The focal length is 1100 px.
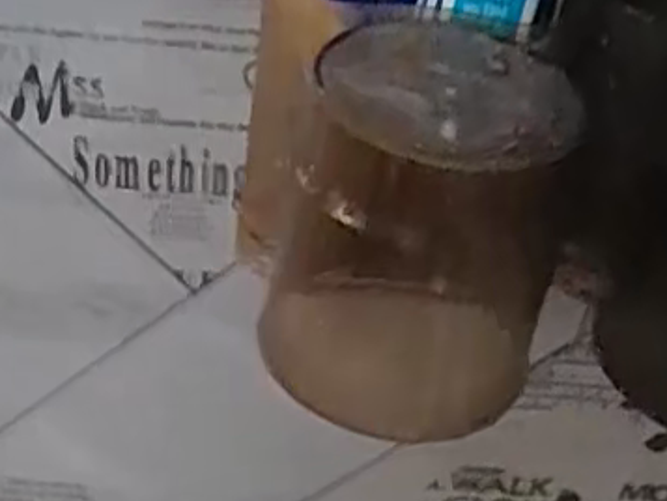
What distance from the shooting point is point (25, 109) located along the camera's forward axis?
0.39 metres

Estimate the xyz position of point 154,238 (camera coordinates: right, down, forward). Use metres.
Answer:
(-0.068, -0.005, 0.416)

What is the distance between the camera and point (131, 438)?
470 mm

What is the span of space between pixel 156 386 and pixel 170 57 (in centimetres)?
14.4

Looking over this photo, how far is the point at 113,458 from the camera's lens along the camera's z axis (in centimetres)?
47.9

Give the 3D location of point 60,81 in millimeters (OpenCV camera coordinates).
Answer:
(-94, -58, 378)

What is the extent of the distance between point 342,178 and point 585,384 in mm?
227

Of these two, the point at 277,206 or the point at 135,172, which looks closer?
the point at 277,206

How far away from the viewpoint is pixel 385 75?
0.921ft

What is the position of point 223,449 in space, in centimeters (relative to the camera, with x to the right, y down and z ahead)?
(-4.8, 8.6, 47.5)

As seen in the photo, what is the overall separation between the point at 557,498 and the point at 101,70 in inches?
10.91

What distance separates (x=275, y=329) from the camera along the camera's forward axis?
1.114 ft

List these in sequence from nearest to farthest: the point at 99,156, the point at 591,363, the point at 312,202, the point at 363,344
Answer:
the point at 312,202 → the point at 363,344 → the point at 99,156 → the point at 591,363

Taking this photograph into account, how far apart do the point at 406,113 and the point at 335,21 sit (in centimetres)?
4.3

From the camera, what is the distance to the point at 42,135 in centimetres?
39.4

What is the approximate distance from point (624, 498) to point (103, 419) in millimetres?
233

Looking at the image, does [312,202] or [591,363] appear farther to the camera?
[591,363]

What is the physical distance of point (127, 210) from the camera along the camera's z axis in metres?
0.41

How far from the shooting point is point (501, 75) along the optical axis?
28.4 cm

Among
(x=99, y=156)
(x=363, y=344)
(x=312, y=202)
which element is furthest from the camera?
(x=99, y=156)

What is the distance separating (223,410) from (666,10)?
0.23 metres

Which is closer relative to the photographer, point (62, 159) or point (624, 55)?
point (624, 55)

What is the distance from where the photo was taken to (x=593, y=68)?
0.34m
